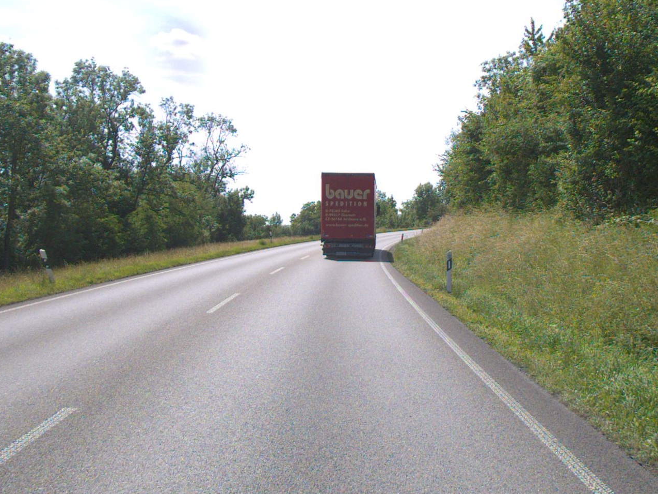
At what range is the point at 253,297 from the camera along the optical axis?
18.0 meters

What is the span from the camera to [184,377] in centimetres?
863

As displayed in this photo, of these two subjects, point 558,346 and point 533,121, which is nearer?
point 558,346

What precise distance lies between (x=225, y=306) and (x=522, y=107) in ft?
68.6

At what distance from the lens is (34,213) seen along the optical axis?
64.2 m

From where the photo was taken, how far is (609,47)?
717 inches

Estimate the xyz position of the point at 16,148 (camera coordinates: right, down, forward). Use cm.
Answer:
(-2206, -663, 5890)

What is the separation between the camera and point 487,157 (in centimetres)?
3746

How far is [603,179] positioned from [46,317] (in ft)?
43.6

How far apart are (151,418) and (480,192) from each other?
40183mm

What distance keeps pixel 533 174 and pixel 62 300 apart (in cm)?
1811

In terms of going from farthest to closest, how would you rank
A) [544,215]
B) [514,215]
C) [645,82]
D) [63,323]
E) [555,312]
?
[514,215], [544,215], [645,82], [555,312], [63,323]

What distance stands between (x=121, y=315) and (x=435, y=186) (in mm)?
56246

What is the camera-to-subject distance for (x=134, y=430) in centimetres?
641

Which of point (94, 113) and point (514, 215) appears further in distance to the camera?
point (94, 113)

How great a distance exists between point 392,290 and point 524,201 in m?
13.1

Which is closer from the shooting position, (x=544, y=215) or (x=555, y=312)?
(x=555, y=312)

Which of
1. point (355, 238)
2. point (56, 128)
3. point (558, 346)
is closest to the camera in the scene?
point (558, 346)

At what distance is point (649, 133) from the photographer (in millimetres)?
17209

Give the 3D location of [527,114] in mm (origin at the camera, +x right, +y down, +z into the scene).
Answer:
(7319, -4645, 30630)

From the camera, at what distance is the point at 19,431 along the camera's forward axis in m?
6.30

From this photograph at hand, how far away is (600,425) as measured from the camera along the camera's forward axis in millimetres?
6626

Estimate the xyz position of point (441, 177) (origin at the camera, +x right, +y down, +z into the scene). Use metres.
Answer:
(8.90, -5.23, 65.60)
